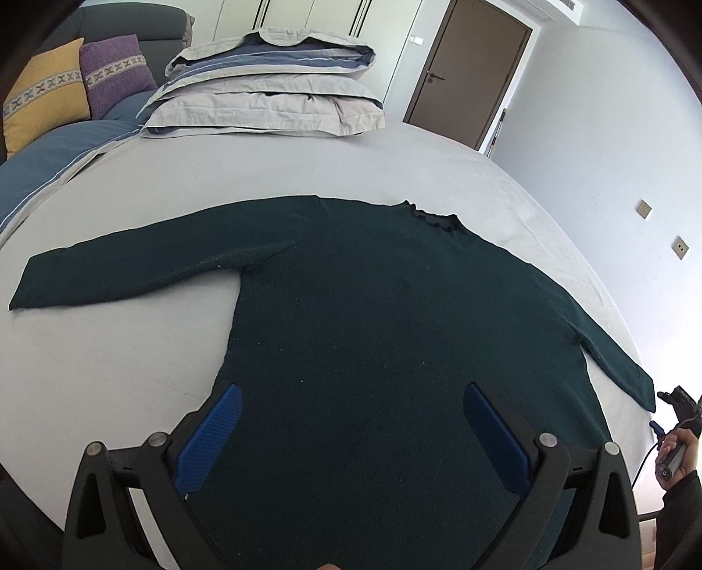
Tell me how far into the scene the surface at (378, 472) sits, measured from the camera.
about 15.9 centimeters
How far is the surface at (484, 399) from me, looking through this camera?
about 9.1 centimeters
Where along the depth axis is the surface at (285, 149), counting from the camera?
about 51.7 centimeters
